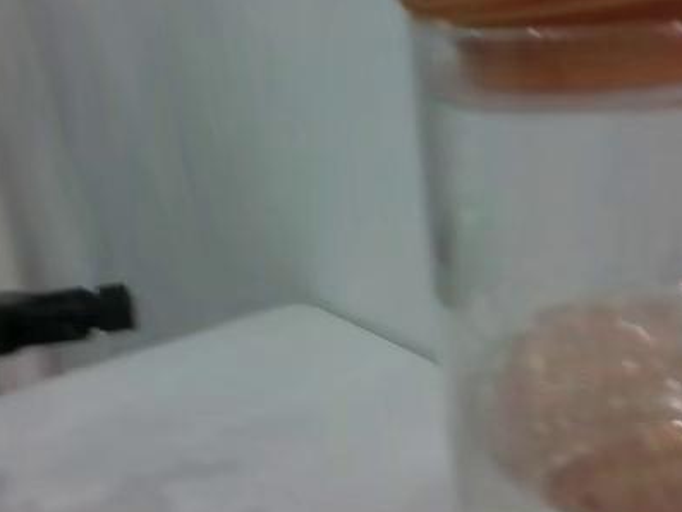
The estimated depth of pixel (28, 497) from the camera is 27.9 inches.
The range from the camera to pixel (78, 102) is 51.8 inches.
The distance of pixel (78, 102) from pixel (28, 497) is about 28.2 inches.
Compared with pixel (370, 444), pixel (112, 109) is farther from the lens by 19.9 inches.
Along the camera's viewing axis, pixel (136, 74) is 45.4 inches out.
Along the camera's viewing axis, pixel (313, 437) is 29.3 inches out.
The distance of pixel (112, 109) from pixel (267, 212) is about 13.3 inches.
